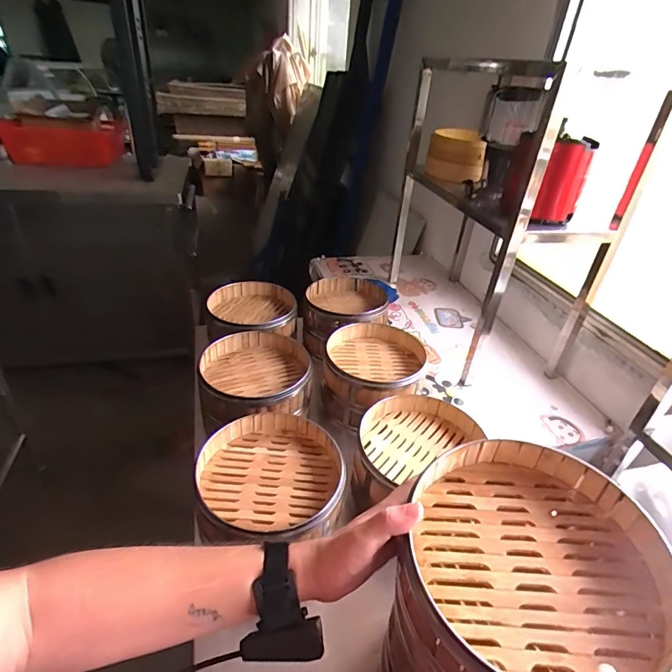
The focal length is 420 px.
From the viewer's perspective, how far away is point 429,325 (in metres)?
1.565

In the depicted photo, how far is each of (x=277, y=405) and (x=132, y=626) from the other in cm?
42.1

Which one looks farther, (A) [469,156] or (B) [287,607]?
(A) [469,156]

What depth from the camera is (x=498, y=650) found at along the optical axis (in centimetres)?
31.3

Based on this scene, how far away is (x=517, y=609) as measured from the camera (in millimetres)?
334

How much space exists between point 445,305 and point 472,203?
49.0cm

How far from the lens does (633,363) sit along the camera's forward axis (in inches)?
44.41

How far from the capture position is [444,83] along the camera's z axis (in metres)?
1.391

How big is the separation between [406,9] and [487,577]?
102.70 inches

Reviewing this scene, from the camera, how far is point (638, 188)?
1003mm

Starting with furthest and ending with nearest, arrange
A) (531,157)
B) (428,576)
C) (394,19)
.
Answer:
1. (394,19)
2. (531,157)
3. (428,576)

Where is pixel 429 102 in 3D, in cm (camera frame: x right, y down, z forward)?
(32.1, -80.0, 142.5)

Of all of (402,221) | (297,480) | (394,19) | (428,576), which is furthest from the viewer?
(394,19)

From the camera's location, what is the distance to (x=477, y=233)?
1712 mm

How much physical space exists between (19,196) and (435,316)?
195.3cm

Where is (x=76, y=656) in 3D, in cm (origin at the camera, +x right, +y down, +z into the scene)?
(-20.6, 25.4, 33.0)

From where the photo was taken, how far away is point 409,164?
1630 millimetres

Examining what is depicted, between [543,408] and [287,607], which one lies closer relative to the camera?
[287,607]

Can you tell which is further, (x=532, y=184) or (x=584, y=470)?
(x=532, y=184)

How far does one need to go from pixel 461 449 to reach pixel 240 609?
0.814 feet

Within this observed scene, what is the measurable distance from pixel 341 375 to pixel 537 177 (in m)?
0.636

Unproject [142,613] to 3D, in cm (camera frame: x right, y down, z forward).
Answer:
(-15.7, 22.6, 33.8)

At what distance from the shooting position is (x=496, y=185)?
121.3cm
